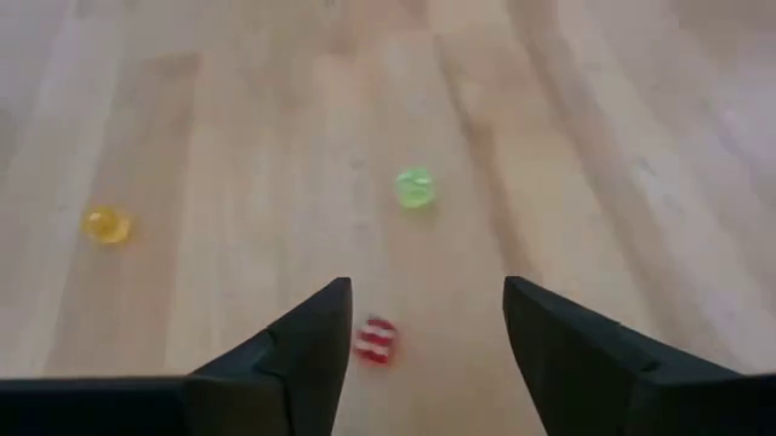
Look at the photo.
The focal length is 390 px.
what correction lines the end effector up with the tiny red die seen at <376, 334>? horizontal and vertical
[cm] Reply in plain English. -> Needs 1.6 cm left and 3.7 cm down to point at the tiny red die seen at <376, 334>.
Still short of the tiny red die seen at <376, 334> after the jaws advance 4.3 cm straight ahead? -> no
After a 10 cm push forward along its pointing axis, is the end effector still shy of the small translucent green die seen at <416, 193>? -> no
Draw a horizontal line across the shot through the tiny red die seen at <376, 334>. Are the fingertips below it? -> No.
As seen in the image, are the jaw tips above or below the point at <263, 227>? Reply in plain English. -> The jaw tips appear below the point at <263, 227> in the image.
